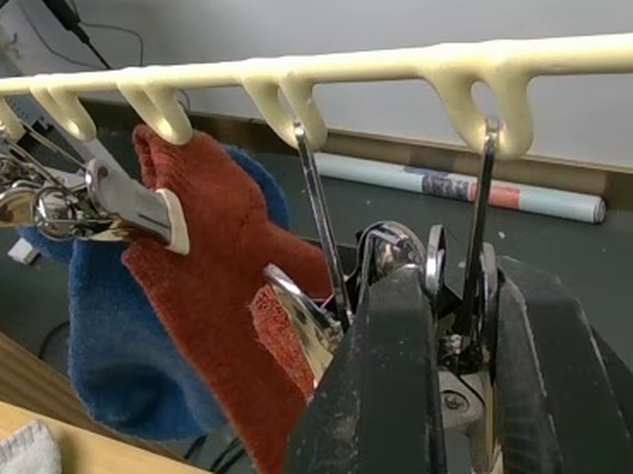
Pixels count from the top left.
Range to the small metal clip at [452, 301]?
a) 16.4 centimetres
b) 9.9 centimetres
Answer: b) 9.9 centimetres
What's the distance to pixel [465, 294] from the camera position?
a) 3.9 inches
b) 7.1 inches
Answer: a) 3.9 inches
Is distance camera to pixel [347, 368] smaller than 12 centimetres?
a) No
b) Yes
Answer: b) Yes
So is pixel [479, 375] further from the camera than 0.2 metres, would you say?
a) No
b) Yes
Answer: a) No
